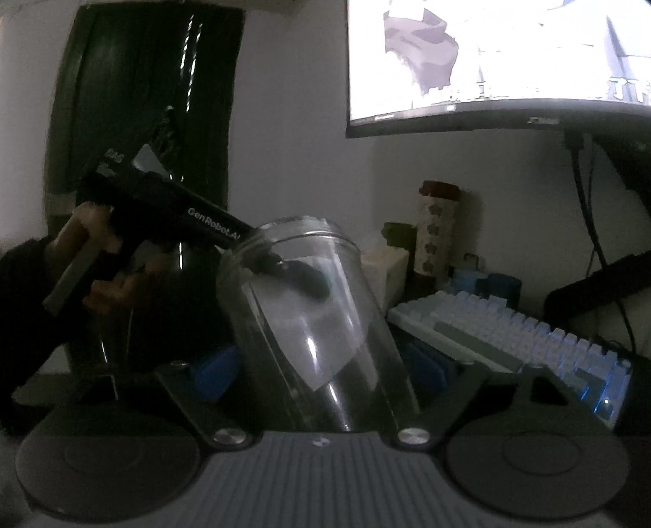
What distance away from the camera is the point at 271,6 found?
111.6 cm

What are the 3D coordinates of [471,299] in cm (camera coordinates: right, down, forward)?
(20.5, 4.8, 40.5)

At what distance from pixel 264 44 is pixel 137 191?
4.532 feet

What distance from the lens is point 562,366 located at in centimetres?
23.5

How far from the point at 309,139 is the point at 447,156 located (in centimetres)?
58.1

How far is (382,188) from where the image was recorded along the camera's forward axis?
79.6 centimetres

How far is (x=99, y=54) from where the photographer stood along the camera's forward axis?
0.849 m

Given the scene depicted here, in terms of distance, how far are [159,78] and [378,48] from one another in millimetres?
1135

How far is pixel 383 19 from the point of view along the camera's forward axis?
0.340 metres

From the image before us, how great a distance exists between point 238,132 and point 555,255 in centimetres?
118.5

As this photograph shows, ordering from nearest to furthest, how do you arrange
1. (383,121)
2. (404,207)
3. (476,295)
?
(383,121)
(476,295)
(404,207)

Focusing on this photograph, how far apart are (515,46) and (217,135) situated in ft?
4.018

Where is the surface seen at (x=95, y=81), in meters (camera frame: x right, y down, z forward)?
(-0.960, -0.779, 0.876)

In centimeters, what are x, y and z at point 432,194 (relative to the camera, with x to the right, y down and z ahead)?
(20.3, -13.3, 56.5)

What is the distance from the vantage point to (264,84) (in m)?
1.176

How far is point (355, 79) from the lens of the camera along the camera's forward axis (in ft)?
1.367

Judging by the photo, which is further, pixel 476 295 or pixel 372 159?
pixel 372 159

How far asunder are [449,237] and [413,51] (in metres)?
0.363

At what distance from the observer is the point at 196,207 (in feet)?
0.552

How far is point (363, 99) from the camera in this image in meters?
0.409

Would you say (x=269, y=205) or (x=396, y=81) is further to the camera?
(x=269, y=205)

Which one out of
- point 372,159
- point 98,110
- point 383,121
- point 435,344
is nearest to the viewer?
point 435,344
